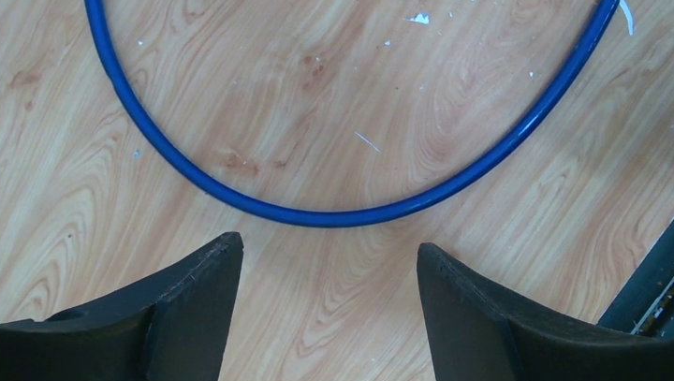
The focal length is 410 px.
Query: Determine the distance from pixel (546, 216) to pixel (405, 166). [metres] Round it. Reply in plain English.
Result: The distance of pixel (546, 216) from pixel (405, 166) is about 0.11 meters.
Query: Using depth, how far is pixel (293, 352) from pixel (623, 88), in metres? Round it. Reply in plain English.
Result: The segment joining pixel (293, 352) and pixel (623, 88) has a length of 0.30 meters.
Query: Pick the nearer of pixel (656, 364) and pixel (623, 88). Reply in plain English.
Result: Comparing pixel (656, 364) with pixel (623, 88), the nearer to the camera is pixel (656, 364).
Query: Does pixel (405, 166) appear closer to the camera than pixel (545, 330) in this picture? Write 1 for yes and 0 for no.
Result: 0
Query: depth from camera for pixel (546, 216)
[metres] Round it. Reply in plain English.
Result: The distance from the camera to pixel (546, 216) is 0.29 meters.
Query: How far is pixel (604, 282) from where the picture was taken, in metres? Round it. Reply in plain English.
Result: As far as I can tell, pixel (604, 282) is 0.29 meters from the camera.
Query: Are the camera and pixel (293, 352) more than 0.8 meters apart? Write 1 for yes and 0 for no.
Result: 0
